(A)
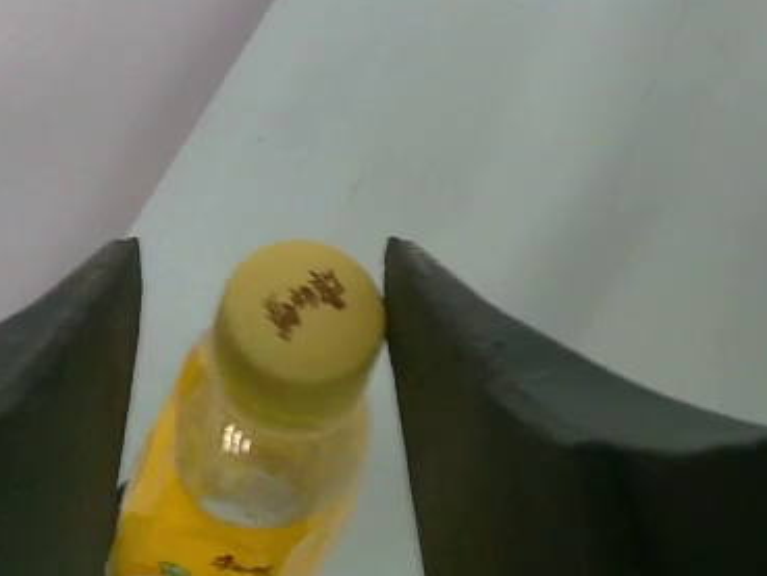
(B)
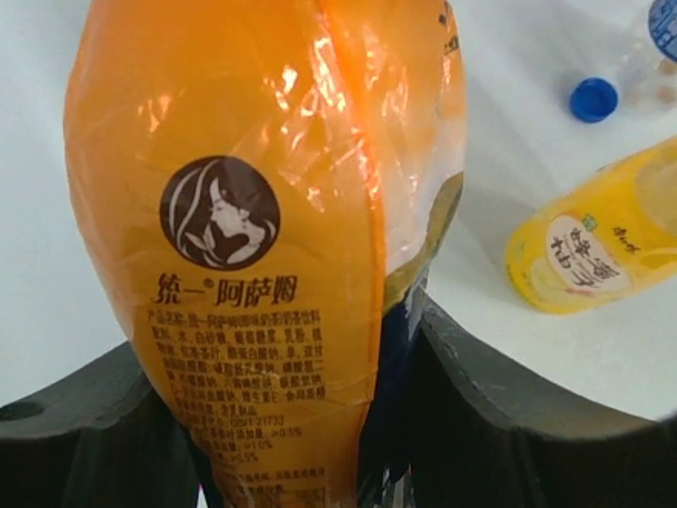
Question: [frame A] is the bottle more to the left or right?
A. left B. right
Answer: A.

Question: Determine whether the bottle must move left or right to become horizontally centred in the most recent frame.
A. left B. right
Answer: A.

